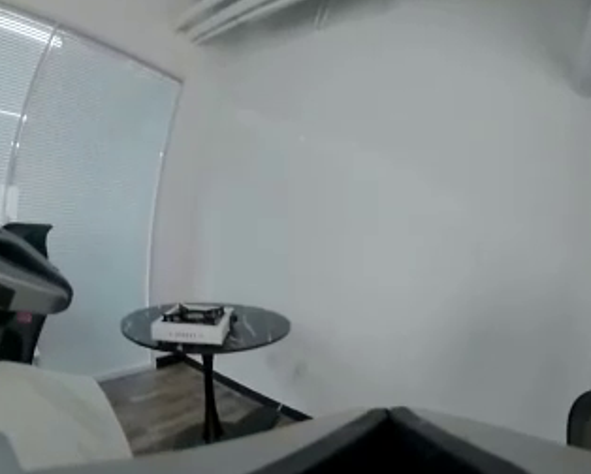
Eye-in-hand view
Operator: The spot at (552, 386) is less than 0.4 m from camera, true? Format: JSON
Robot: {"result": false}
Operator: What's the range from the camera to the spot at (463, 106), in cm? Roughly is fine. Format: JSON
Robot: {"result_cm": 118}
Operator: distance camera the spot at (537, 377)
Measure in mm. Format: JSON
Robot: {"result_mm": 817}
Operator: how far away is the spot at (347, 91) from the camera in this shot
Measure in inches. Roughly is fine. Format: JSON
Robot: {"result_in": 64}
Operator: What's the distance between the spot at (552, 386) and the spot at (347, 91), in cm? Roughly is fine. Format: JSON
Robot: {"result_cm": 192}
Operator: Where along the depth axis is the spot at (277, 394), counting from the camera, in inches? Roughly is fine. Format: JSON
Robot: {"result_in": 69}
